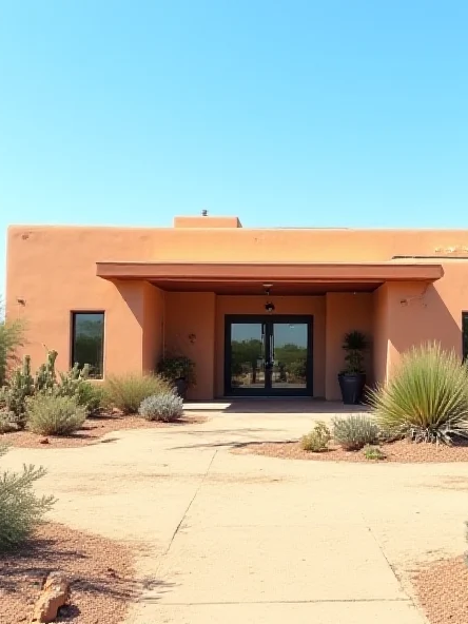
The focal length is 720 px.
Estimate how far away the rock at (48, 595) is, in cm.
416.4
